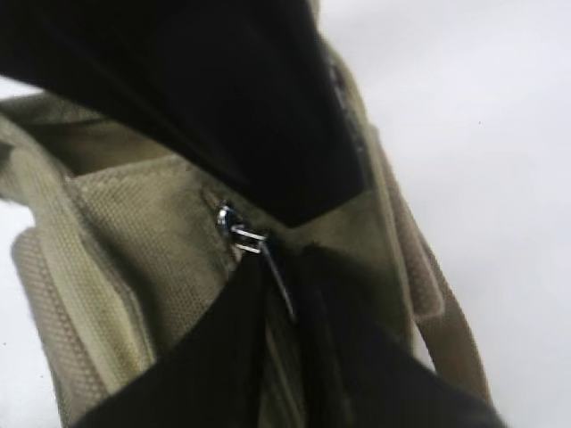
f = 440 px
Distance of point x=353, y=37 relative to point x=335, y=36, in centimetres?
1.3 centimetres
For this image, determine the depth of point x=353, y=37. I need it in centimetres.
31.6 centimetres
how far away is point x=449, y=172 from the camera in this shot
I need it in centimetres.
30.3 centimetres
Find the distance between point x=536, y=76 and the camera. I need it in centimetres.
31.9 centimetres
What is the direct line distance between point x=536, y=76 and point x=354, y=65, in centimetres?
13.2 centimetres
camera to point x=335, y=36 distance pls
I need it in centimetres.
31.6 centimetres
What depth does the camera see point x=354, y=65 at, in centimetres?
31.3 centimetres
